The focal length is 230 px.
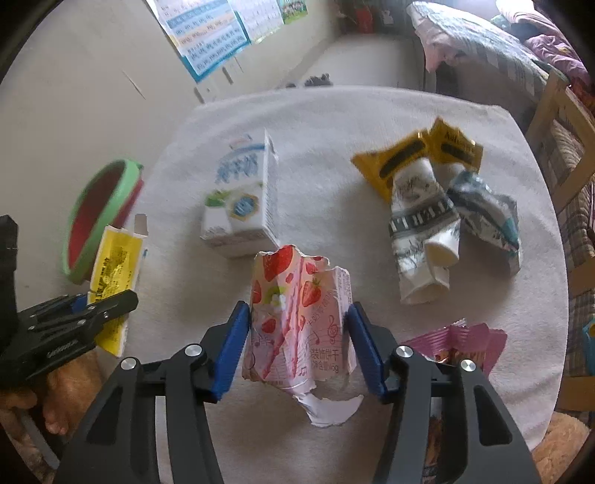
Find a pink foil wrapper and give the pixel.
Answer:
(461, 339)

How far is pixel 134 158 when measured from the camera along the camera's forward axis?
1.584ft

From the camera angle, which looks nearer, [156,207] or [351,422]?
[351,422]

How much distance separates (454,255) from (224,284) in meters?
0.171

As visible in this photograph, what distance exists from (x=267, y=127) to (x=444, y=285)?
0.249 metres

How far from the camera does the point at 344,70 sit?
1055 mm

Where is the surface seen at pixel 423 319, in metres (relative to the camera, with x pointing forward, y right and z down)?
(0.135, 0.086, 0.045)

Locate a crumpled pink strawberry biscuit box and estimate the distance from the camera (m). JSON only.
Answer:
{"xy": [298, 320], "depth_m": 0.107}

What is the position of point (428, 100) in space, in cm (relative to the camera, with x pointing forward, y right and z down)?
(21.1, 16.8, -19.6)

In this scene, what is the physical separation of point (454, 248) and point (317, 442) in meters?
0.156

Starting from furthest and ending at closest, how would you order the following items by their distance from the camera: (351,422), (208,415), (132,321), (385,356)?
1. (132,321)
2. (208,415)
3. (351,422)
4. (385,356)

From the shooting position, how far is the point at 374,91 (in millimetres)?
236

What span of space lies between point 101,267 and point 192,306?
96mm

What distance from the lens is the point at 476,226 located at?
133 millimetres

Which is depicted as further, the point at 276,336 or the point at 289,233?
the point at 289,233

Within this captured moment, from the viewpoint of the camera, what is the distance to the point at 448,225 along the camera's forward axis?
122 millimetres

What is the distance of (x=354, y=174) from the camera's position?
192 mm

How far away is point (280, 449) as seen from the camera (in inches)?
4.77

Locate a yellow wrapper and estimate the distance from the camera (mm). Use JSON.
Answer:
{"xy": [417, 156], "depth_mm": 142}

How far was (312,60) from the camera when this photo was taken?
3.783 feet
